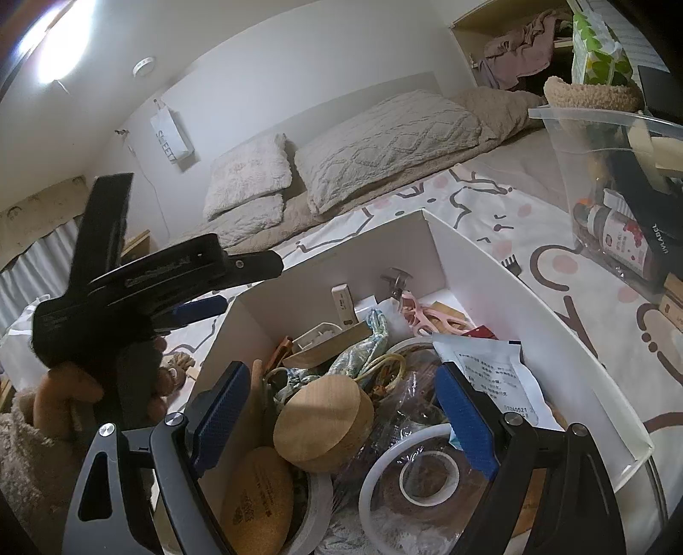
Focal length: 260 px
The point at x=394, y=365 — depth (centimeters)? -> Approximately 18.5cm
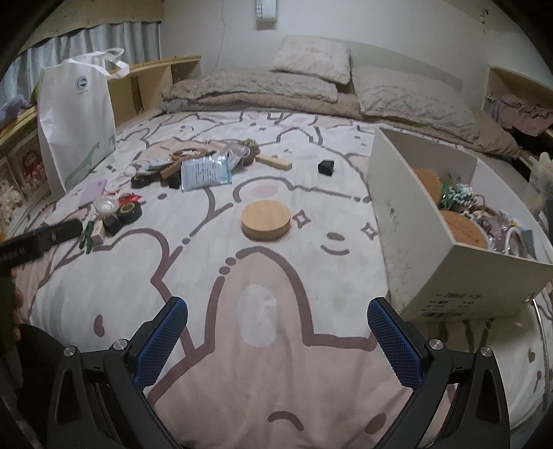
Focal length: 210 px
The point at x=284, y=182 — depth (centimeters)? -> Approximately 36.9cm
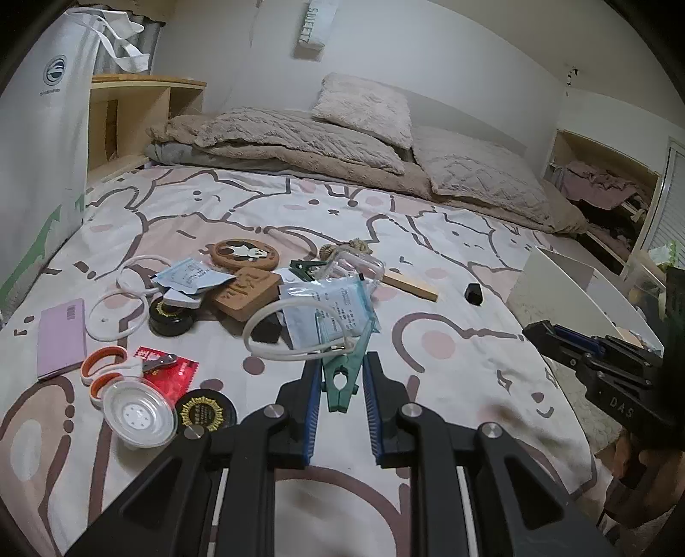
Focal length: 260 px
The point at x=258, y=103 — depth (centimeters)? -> Approximately 89.6cm
